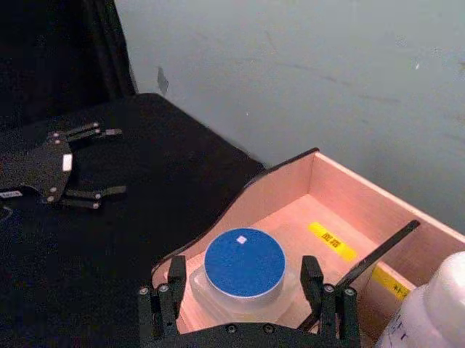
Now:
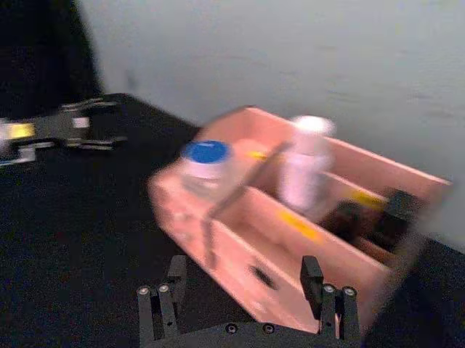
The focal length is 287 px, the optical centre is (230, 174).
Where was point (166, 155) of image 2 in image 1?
[191, 189]
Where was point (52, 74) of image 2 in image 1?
[76, 69]
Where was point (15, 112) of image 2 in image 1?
[35, 112]
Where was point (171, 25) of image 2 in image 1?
[208, 15]
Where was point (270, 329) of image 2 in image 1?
on the gripper
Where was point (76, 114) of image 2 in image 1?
[63, 149]
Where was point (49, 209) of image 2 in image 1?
[31, 266]
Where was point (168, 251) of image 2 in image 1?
out of view
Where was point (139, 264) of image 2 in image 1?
out of view
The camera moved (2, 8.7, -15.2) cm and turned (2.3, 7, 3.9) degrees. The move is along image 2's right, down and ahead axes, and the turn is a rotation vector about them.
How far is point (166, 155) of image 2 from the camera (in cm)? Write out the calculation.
Match in image 1: (191, 189)
Lens distortion: small
Corrected for the turn = (191, 189) rotated by (-2.3, -7, -3.9) degrees = (156, 205)
Shift in y = 205 - 155 = 50 px
Pixels from centre = 205 - 174 = 31 px
Depth = (focal length * move down - pixels from centre * move ahead) / shift = (287 * 8.7 - 31 * (-15.2)) / 50 = (2496.9 - (-471.2)) / 50 = 2968.1 / 50 = 59.4 cm
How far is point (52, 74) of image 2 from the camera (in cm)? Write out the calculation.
Match in image 1: (76, 69)
Lens distortion: small
Corrected for the turn = (76, 69) rotated by (-2.3, -7, -3.9) degrees = (23, 87)
Shift in x = 23 - 52 = -29 px
Pixels from centre = 23 - 230 = -207 px
Depth = (focal length * move right - pixels from centre * move ahead) / shift = (287 * 2 - (-207) * (-15.2)) / (-29) = (574 - 3146.4) / (-29) = -2572.4 / (-29) = 88.7 cm
